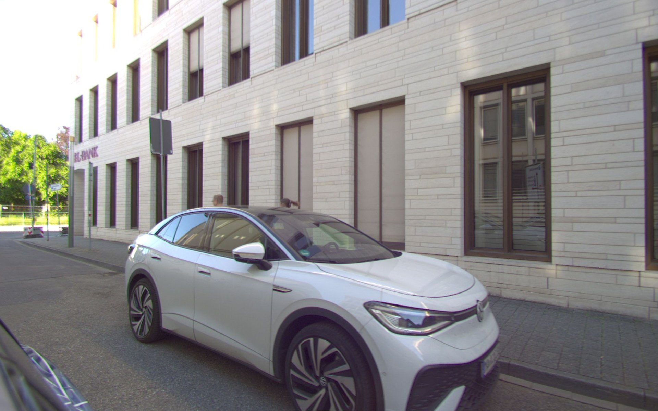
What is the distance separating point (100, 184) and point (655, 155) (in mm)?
19805

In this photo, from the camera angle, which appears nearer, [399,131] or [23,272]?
[399,131]

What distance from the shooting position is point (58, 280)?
25.2 feet

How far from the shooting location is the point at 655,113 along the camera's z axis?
453 cm

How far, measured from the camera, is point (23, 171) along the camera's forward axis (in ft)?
126

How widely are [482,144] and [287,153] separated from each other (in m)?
4.74

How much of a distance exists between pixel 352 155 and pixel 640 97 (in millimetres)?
4684

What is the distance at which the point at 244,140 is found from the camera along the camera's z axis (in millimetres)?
10297

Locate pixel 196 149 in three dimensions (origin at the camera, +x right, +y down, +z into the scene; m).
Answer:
(-4.42, -1.85, 11.86)

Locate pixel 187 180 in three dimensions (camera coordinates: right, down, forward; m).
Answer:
(-4.85, -0.82, 12.18)

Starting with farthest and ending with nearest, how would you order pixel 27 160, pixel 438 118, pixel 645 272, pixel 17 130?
1. pixel 17 130
2. pixel 27 160
3. pixel 438 118
4. pixel 645 272

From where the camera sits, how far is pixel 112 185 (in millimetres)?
16703

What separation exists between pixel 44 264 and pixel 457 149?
38.4ft

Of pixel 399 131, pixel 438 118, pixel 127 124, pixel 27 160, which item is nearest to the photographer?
pixel 438 118

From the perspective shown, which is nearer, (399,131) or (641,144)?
(641,144)

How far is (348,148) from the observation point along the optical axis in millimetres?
7528

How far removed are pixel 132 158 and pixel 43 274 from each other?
24.2ft

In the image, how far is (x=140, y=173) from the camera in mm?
14095

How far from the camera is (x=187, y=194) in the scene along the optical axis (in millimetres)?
12176

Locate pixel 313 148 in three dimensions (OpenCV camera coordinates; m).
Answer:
(-0.27, -1.34, 8.47)

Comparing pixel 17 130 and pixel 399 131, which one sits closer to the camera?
pixel 399 131

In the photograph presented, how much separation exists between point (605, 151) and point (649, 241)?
1.28 metres

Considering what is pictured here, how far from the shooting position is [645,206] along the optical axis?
4.52m
